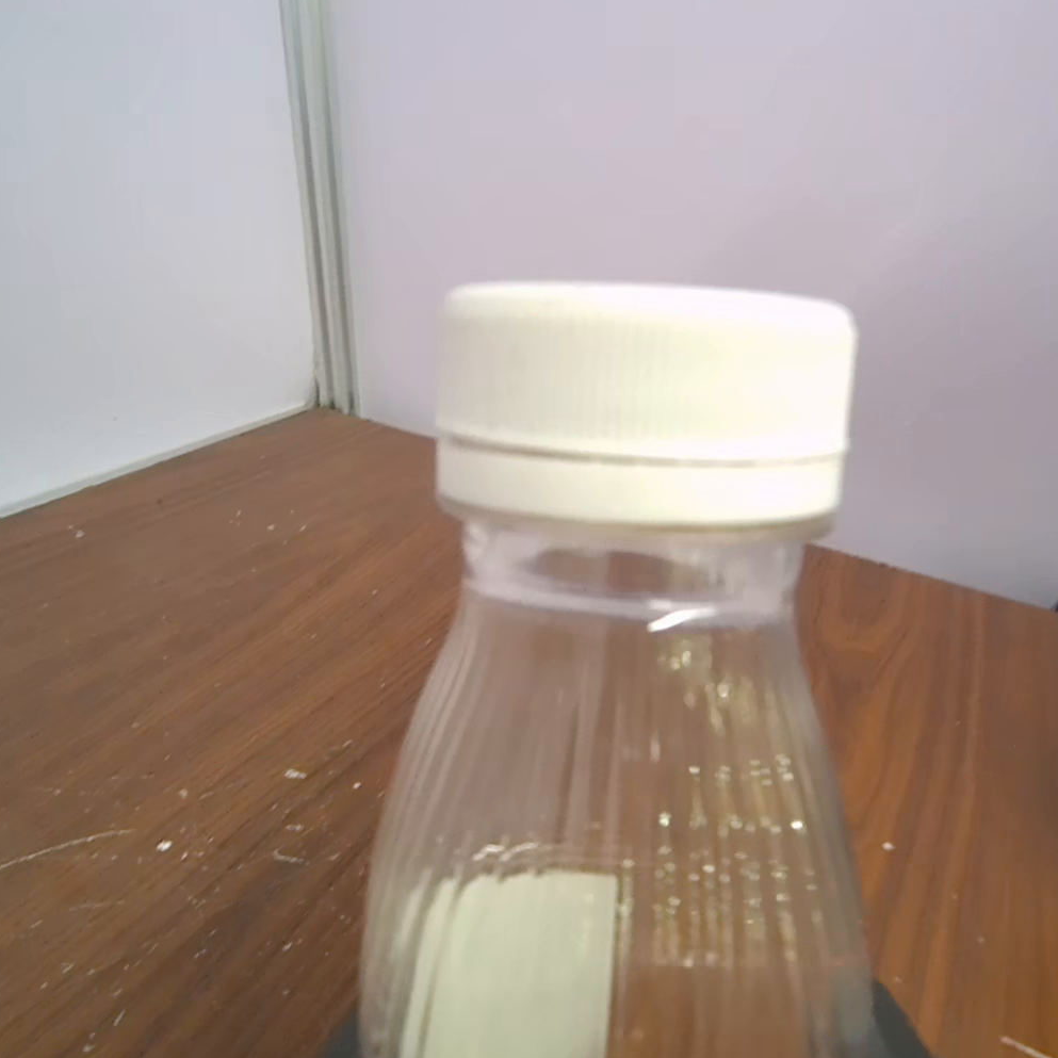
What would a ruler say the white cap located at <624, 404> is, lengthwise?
Approx. 3.7 cm

